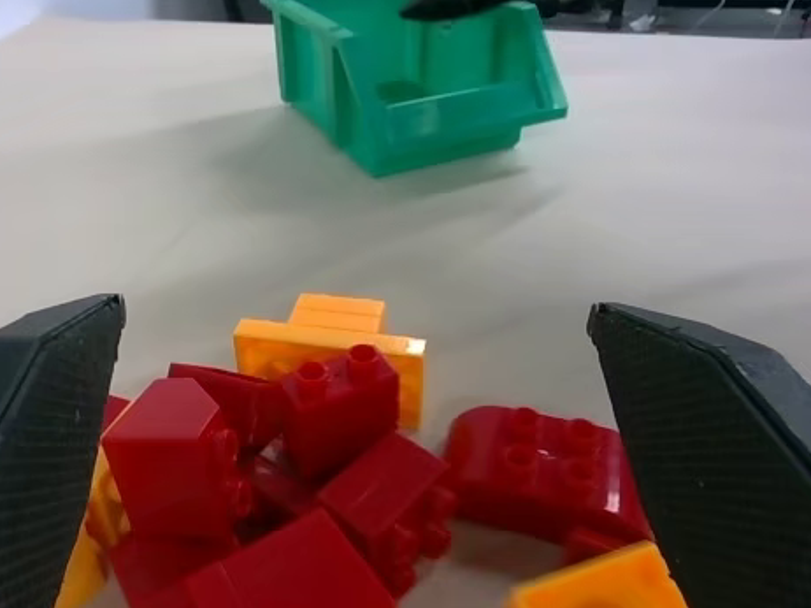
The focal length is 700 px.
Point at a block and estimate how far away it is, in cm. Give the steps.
Location: (390, 501)
Edge pixels: (361, 458), (440, 554)
Size in pixels = sqrt((440 - 361)**2 + (554 - 458)**2) = 124 px
Physical size ~ 3.2 cm
Distance = focal length * physical size / size in pixels = 700 * 3.2 / 124 = 18.1 cm
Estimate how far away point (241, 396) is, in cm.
19.6
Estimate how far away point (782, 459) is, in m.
0.064
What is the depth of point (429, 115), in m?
0.388
